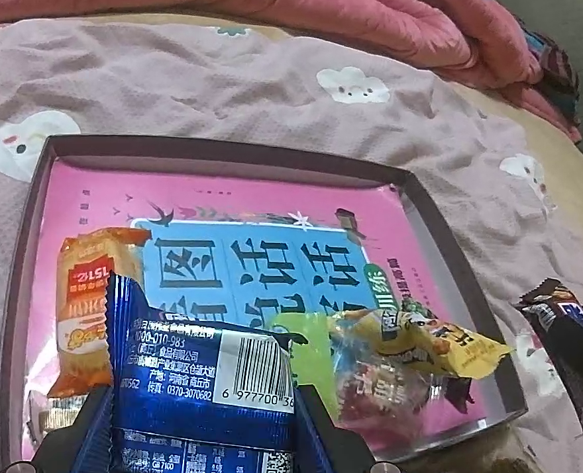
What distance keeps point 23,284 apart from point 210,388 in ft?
0.445

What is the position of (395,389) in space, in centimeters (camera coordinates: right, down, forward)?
(5.6, 7.6, 19.5)

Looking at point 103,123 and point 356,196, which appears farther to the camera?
point 356,196

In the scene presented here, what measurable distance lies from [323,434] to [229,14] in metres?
0.697

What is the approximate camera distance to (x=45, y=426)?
128 millimetres

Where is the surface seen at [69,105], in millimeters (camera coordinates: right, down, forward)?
(-175, -114, 289)

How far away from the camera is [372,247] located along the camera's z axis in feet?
1.024

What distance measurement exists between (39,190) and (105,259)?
7.5 cm

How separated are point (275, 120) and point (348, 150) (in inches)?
2.83

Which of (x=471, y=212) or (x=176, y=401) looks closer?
(x=176, y=401)

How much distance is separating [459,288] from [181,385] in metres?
0.258

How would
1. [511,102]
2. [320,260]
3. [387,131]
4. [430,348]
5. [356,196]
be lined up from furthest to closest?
[511,102]
[387,131]
[356,196]
[320,260]
[430,348]

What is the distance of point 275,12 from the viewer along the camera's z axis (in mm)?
638

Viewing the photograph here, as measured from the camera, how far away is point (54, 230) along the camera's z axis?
21.6 cm

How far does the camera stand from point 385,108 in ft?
1.501

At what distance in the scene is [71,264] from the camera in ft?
0.609

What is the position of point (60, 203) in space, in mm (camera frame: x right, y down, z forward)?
(-144, -25, 229)

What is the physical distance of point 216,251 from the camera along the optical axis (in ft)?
0.836

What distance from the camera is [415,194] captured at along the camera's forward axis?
35.2 cm

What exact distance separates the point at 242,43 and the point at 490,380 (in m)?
0.434

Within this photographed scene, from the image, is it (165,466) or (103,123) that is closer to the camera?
(165,466)

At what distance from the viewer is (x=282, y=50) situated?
1.549 ft

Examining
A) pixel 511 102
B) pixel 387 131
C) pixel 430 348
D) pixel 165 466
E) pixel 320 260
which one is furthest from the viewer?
pixel 511 102
